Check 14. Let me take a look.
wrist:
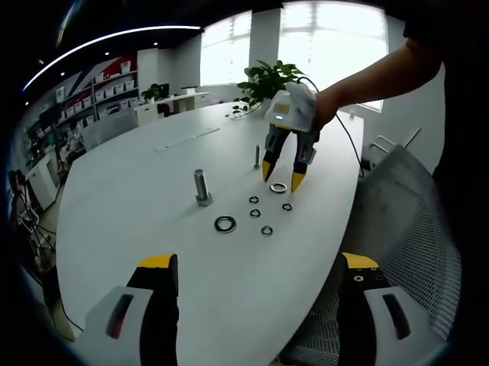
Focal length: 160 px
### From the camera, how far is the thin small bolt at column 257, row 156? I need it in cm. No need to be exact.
Approx. 38 cm.

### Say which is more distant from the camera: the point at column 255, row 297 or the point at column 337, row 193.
The point at column 337, row 193.

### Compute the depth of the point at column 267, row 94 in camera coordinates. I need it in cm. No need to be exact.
Approx. 80 cm.

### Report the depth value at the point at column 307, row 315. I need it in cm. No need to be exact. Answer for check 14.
Approx. 14 cm.

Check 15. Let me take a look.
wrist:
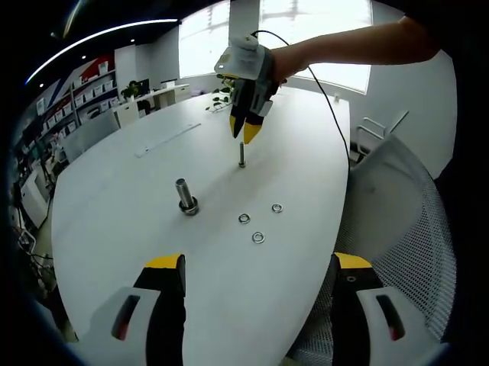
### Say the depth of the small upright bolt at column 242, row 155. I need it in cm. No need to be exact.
Approx. 36 cm.

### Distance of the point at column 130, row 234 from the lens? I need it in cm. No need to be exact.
Approx. 22 cm.

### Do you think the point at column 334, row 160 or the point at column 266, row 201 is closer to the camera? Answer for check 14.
The point at column 266, row 201.

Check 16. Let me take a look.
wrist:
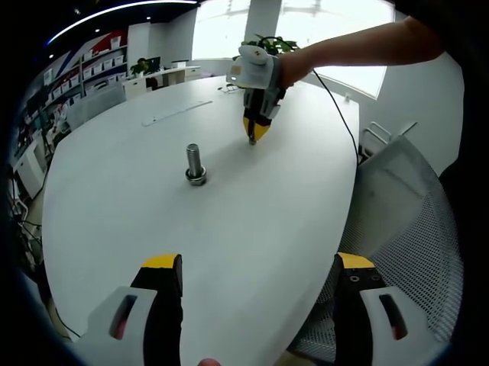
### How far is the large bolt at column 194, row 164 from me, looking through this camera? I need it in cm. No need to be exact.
Approx. 23 cm.

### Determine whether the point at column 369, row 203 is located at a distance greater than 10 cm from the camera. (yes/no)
Yes.

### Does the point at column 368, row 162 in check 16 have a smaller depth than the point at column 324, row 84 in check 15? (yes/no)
Yes.

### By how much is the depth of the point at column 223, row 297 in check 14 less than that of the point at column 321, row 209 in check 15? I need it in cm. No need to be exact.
12 cm.

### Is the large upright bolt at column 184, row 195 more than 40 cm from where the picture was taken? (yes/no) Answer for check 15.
No.

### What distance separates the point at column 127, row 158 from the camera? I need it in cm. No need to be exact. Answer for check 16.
Approx. 28 cm.

